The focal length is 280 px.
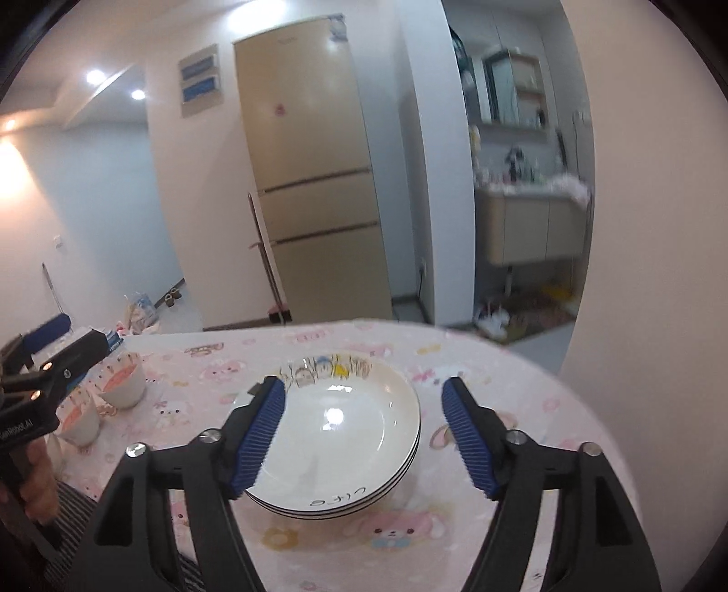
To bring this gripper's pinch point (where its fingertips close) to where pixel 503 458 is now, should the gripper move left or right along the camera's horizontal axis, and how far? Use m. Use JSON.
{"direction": "right", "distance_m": 0.040}

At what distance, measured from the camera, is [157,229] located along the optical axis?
9.000 feet

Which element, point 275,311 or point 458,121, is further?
point 275,311

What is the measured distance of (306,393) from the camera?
337mm

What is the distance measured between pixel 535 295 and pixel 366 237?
142.4 cm

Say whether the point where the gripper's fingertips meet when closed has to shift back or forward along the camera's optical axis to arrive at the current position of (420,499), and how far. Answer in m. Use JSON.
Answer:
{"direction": "forward", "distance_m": 0.079}

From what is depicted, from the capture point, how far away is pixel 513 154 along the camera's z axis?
1.39 metres

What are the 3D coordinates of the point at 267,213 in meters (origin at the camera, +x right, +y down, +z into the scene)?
(-0.434, -0.420, 1.168)

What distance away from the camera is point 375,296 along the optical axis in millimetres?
1385

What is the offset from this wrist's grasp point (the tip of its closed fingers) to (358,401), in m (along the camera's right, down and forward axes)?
(-0.007, 0.074, 0.184)

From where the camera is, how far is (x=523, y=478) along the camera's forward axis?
0.05 metres

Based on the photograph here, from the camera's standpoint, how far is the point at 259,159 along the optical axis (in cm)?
104.9

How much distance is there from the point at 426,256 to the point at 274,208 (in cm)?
85.9

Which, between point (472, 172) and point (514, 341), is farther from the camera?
point (514, 341)

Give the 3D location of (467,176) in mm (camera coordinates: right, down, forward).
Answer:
(507, -632, 1188)

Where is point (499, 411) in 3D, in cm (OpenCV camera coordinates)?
(15.6, 12.0, 27.9)

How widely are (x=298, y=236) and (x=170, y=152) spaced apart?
126.3 cm

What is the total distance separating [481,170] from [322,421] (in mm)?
1603

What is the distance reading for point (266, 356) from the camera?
44.7cm

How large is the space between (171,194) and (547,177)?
2659mm

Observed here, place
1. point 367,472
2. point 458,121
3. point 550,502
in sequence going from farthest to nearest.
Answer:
point 458,121, point 367,472, point 550,502

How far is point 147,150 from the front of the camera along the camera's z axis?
2338 mm

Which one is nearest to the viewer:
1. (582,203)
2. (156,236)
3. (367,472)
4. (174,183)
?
(367,472)

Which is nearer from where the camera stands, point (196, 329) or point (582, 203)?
point (582, 203)

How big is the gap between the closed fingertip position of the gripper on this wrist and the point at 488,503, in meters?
0.19

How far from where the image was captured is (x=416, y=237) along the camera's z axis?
1693 millimetres

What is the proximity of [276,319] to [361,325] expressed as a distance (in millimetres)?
1375
